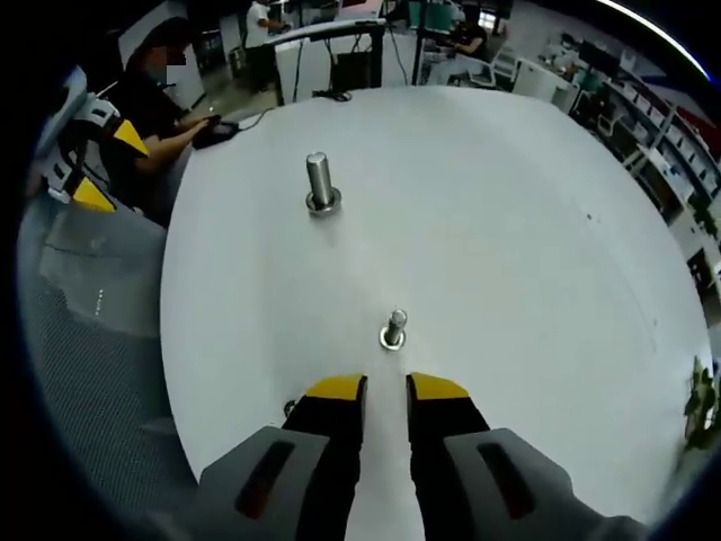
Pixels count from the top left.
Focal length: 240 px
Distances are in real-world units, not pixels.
What's the spatial distance between the point at [552, 116] and the point at [270, 135]?
Answer:
about 81.4 centimetres
Which one's further back, the point at [233, 201] or the point at [356, 393]?
Answer:
the point at [233, 201]
What's the z-distance of the point at [270, 135] from the camera?
Answer:
about 32.8 centimetres
How much distance lies between the point at [343, 182] and the point at [368, 229], point to point?
Answer:
about 7.8 centimetres
nearer the camera? the point at [343, 182] or the point at [205, 372]
Answer:
the point at [205, 372]
How far does the point at [368, 229] lie from the point of view of this shot?
Answer:
about 22.8 centimetres
If I'm looking through this camera, how far away is the point at [552, 116]?
Answer:
about 49.1 centimetres
